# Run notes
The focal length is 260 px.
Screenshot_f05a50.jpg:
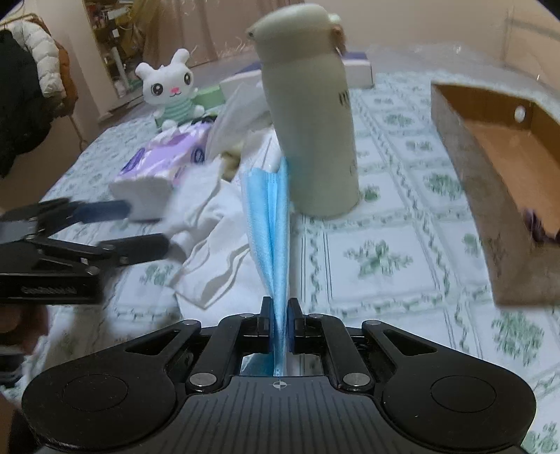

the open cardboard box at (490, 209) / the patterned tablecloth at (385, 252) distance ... 10cm
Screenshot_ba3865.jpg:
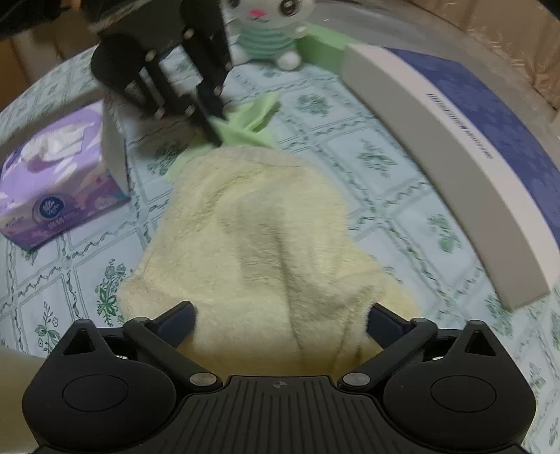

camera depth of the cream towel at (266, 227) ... 14cm
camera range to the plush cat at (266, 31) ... 26cm
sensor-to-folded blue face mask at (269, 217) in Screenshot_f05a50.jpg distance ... 17cm
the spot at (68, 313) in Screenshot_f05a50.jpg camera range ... 21cm
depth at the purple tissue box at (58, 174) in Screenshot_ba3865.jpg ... 14cm
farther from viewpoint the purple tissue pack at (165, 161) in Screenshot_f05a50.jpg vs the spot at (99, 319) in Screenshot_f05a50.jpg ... the purple tissue pack at (165, 161) in Screenshot_f05a50.jpg
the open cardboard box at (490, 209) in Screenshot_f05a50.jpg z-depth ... 16cm
